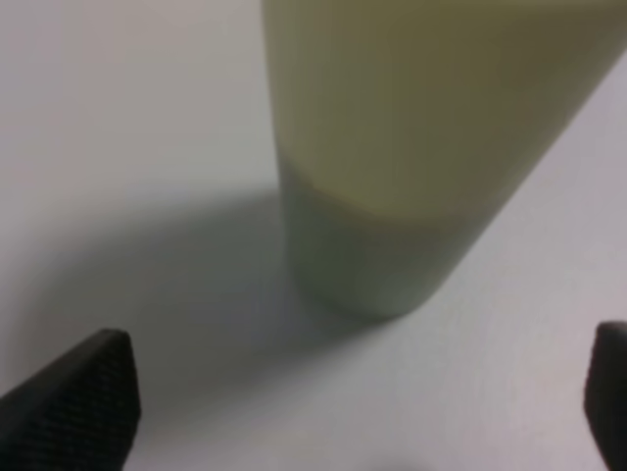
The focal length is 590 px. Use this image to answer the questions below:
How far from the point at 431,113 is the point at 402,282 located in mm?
80

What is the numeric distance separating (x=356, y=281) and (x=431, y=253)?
0.028m

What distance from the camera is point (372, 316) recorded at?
20.2 centimetres

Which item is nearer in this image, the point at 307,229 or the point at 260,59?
the point at 307,229

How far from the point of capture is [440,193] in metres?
0.126

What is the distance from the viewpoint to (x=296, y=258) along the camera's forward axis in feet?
0.639

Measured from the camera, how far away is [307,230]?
0.166 m

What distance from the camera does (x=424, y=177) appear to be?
0.120 metres

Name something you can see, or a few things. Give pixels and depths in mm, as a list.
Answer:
- yellow-green tumbler (392,167): 119 mm

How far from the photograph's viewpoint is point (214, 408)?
7.38 inches

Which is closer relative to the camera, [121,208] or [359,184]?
[359,184]

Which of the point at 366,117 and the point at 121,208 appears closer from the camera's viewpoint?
the point at 366,117

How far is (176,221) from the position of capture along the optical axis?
0.723 feet

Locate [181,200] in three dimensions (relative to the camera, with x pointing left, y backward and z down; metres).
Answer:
(0.049, -0.225, -0.012)

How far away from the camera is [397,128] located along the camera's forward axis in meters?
0.108

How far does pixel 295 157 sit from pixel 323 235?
27mm

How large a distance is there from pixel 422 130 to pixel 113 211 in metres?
0.147

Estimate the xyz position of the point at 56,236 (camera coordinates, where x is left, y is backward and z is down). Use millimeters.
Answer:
(91, -213, 2)
